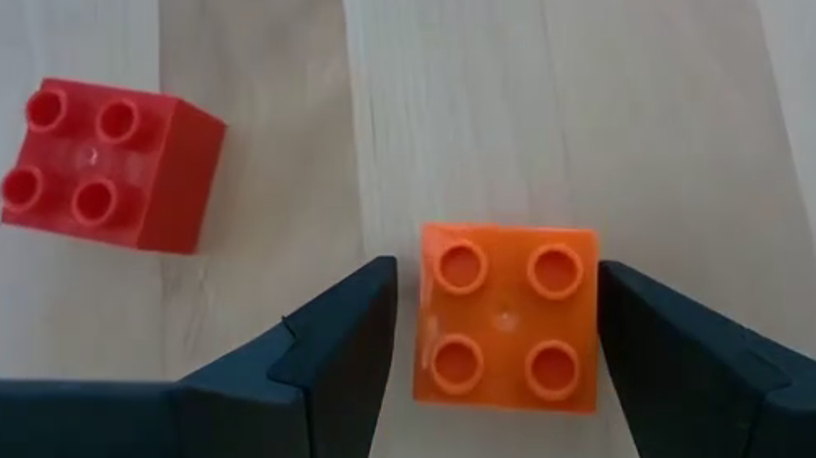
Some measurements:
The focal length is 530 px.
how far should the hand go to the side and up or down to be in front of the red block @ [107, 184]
7.6 centimetres left, 2.3 centimetres up
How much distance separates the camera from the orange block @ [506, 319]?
9.1 centimetres
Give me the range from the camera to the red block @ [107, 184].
10.0 centimetres
